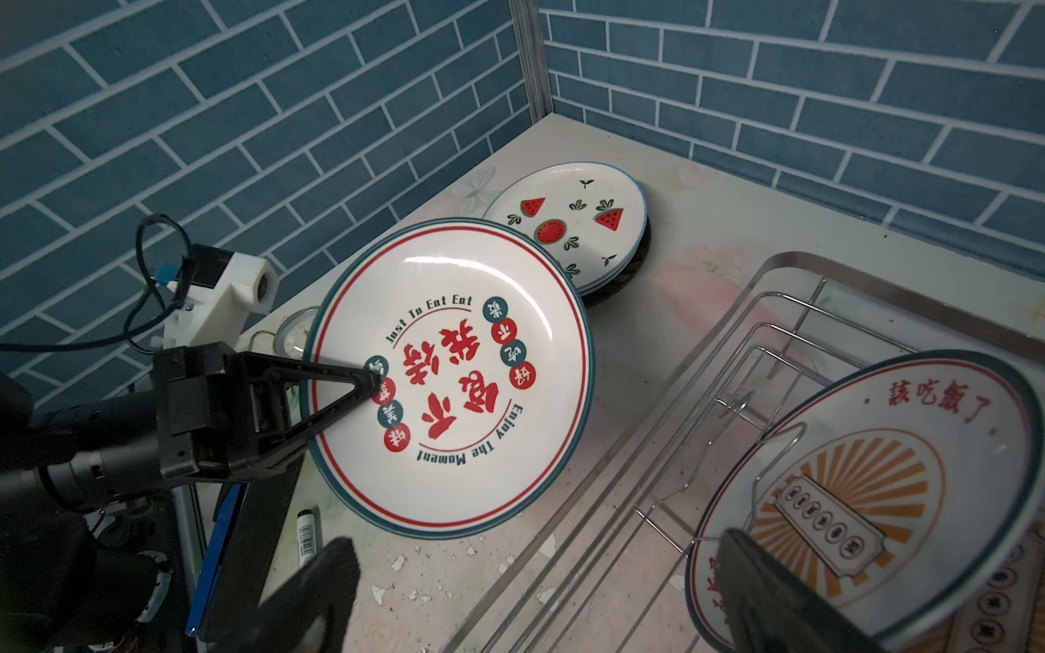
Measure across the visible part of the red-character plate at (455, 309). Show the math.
Actual size: about 19.9 cm
Opposite edges: (441, 220), (459, 536)
Size in pixels = sqrt((459 - 441)^2 + (536 - 220)^2) = 317 px
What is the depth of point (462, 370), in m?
0.27
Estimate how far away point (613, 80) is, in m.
0.57
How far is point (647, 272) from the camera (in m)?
0.43
